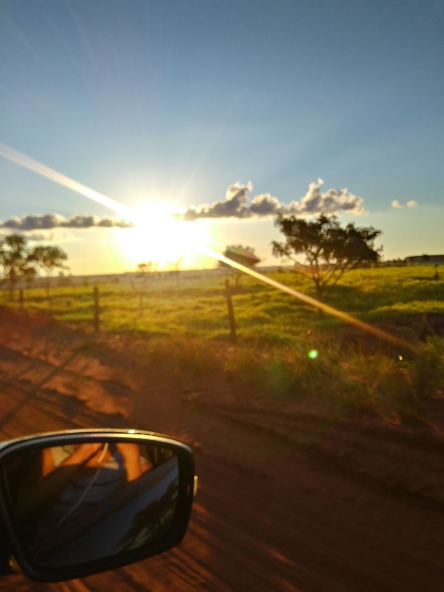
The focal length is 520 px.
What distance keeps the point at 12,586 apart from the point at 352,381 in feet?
17.6

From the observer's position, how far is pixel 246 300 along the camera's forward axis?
36312mm

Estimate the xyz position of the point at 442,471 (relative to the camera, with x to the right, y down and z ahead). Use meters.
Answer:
(2.22, 1.77, 5.26)

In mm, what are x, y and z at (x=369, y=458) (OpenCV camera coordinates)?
(1619, 1776, 5723)

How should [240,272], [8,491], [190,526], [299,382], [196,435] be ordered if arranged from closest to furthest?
[8,491] < [190,526] < [196,435] < [299,382] < [240,272]

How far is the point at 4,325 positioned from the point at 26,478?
906 inches

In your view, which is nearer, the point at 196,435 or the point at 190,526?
the point at 190,526

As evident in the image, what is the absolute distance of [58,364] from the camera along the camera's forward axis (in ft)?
43.1

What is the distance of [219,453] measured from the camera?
21.0 feet

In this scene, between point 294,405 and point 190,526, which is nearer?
point 190,526

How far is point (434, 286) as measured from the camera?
1260 inches

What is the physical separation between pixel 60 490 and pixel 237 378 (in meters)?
7.75

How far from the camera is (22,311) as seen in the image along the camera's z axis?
29438 mm

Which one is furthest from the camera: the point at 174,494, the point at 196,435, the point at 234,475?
the point at 196,435

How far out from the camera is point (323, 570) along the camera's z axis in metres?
3.76

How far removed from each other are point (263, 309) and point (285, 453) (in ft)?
76.5

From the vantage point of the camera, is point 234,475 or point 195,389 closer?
point 234,475

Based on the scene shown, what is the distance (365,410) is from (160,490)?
5.10 m

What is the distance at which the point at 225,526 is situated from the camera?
444cm

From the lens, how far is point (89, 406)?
8.76 meters

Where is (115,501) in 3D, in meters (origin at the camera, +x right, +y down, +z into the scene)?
(-0.44, 0.86, 2.18)

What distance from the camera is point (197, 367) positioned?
1070 cm

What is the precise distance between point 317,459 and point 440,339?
16.0 feet
